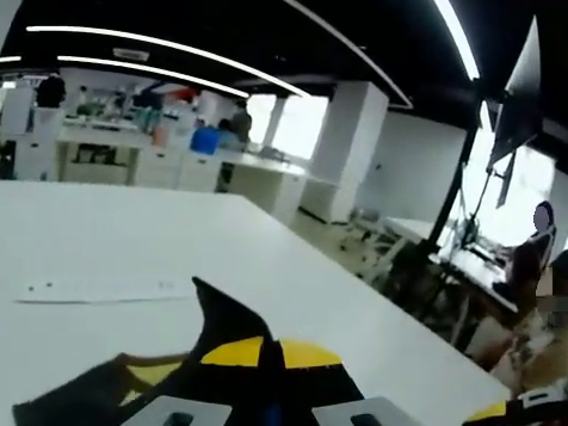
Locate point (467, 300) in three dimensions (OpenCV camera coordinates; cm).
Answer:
(127.6, 56.3, 133.3)

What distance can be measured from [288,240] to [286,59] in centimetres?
466.1

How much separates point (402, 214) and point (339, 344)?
442.9 cm

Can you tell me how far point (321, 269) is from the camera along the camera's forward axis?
0.641 metres

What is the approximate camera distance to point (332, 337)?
0.384 m

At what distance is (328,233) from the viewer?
3.859 meters

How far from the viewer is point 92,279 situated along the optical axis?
0.309 m

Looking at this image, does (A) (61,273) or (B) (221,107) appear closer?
(A) (61,273)

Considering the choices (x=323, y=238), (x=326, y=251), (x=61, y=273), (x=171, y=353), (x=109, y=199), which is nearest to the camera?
(x=171, y=353)

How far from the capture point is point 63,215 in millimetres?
442

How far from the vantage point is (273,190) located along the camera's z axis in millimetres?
3039

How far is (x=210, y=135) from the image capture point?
2378mm

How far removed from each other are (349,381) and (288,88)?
6374mm

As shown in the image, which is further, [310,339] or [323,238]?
[323,238]

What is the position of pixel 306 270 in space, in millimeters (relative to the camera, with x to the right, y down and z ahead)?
(55, 139, 606)

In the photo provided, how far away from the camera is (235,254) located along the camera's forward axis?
565 millimetres

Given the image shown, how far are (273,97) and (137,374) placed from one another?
21.879ft
